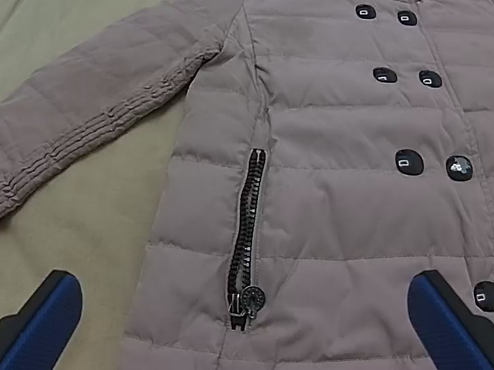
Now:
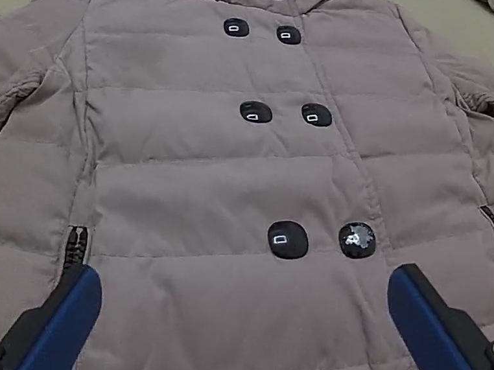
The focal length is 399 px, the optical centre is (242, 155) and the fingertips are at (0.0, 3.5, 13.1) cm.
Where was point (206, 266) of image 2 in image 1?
[352, 176]
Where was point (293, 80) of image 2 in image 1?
[412, 53]
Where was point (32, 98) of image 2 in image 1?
[214, 60]
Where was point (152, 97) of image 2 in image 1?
[306, 63]
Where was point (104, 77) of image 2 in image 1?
[267, 48]
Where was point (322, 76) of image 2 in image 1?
[435, 50]
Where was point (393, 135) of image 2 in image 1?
[489, 96]
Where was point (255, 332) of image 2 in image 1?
[384, 226]
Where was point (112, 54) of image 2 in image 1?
[271, 31]
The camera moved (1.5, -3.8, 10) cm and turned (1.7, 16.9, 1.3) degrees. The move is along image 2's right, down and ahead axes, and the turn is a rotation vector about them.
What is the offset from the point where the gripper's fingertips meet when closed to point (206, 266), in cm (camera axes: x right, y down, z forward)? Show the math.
Same point in image 1: (352, 176)
Lens distortion: small
With the camera's turn undone = (352, 176) rotated by (-1.7, -16.9, -1.3) degrees = (232, 186)
Shift in y = 186 - 266 = -80 px
Pixels from centre = 186 - 155 = 31 px
Depth = (focal length * move down - pixels from centre * move ahead) / shift = (399 * (-3.8) - 31 * 10) / (-80) = (-1516.2 - 310) / (-80) = -1826.2 / (-80) = 22.8 cm
Right of the camera ~ -2.1 cm
Down from the camera ~ 6.6 cm
Offset = (right, down, depth) - fingertips = (-2.1, 6.6, 22.8) - (0.0, 3.5, 13.1) = (-2.1, 3.1, 9.7) cm
Between the fingers? no
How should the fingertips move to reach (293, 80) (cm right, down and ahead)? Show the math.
Same point in image 1: (412, 53)
Lens distortion: too large to triangulate
Depth ~ 34.3 cm
Right of the camera ~ 4.4 cm
Down from the camera ~ -6.6 cm
Offset = (right, down, depth) - fingertips = (4.4, -6.6, 34.3) - (0.0, 3.5, 13.1) = (4.4, -10.1, 21.2) cm
Between the fingers? no
